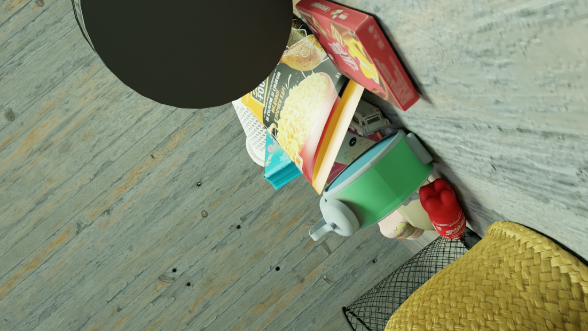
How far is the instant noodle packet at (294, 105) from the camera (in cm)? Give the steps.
Opposite edges: (295, 16), (318, 193)
True span across the view ≈ 22.2 cm
Span in the image = √((318 − 295)² + (193 − 16)²) = 178 px
Focal length ≈ 490 px
Depth = focal length × true span / span in the image = 490 × 22.2 / 178 = 61.1 cm
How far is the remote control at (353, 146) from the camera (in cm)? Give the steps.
Opposite edges: (358, 134), (346, 164)
True span across the view ≈ 4.4 cm
Span in the image = √((358 − 346)² + (164 − 134)²) = 32 px
Depth = focal length × true span / span in the image = 490 × 4.4 / 32 = 67.4 cm
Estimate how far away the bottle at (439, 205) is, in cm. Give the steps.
Opposite edges: (429, 183), (459, 239)
True span across the view ≈ 8.1 cm
Span in the image = √((459 − 429)² + (239 − 183)²) = 64 px
Depth = focal length × true span / span in the image = 490 × 8.1 / 64 = 62.0 cm
